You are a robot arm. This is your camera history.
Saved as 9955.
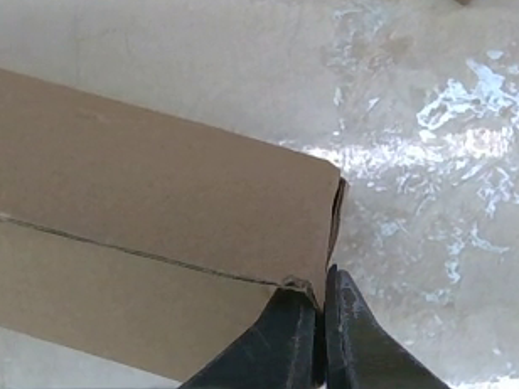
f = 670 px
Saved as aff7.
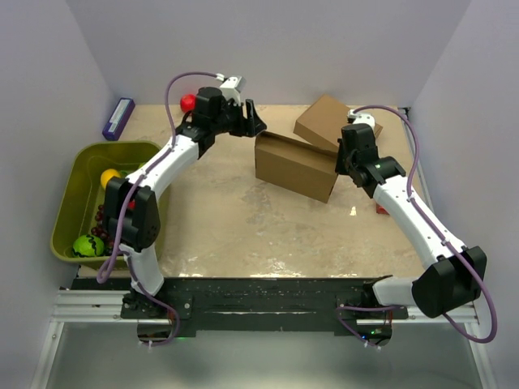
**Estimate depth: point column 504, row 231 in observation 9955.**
335 mm

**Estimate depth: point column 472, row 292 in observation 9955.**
336 mm

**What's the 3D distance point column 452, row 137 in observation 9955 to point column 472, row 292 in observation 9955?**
82 mm

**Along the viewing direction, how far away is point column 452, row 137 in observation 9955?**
340 mm

